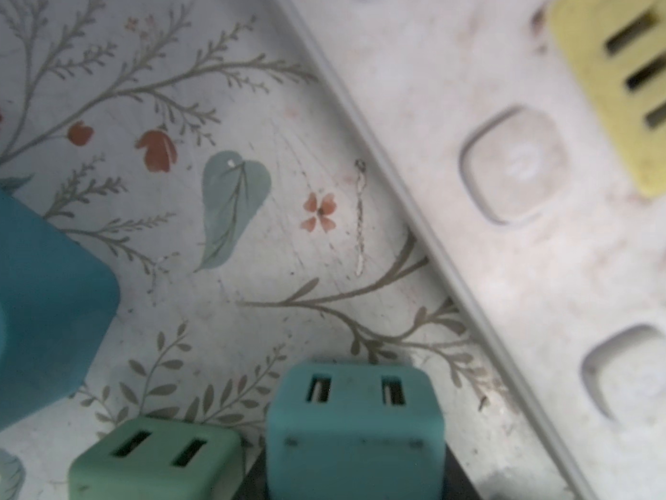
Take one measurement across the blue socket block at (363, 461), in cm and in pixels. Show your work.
True size ≈ 3.9 cm
Edge pixels: (267, 461), (443, 462)
Apparent size = √((443 - 267)² + (462 - 461)²) = 176 px
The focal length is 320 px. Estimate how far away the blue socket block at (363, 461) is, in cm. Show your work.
Distance from the camera = focal length · true size / apparent size = 320 · 3.9 / 176 = 7.1 cm
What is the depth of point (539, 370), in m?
0.060
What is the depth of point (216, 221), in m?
0.094
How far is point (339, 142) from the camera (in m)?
0.086
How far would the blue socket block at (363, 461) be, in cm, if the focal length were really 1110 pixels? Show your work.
Distance from the camera = focal length · true size / apparent size = 1110 · 3.9 / 176 = 24.6 cm
